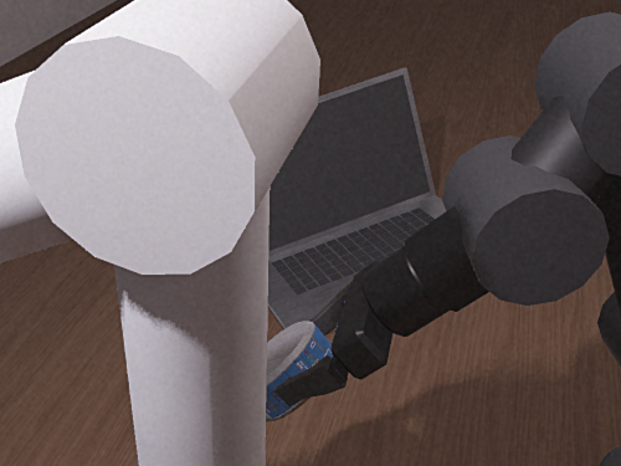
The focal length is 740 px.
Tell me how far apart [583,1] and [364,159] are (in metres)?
1.224

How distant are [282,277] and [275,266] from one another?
0.037 m

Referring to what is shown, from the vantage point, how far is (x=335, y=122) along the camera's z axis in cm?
118.7

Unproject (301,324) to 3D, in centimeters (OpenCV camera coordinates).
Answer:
(-0.8, 7.4, 59.8)

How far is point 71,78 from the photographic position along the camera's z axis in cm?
25.9

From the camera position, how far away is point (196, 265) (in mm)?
289

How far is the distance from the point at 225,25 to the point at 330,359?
29.3 cm

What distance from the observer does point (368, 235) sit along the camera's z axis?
118.9 cm

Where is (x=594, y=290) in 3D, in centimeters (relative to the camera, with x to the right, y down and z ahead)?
(36.2, 7.4, 98.4)

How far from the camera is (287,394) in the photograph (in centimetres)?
53.9

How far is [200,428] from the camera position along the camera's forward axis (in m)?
0.366

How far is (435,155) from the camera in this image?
1.433 metres

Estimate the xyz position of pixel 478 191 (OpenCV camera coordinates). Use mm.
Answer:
(106, -26, 484)

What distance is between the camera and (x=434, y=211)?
3.998ft

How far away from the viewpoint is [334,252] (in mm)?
1163
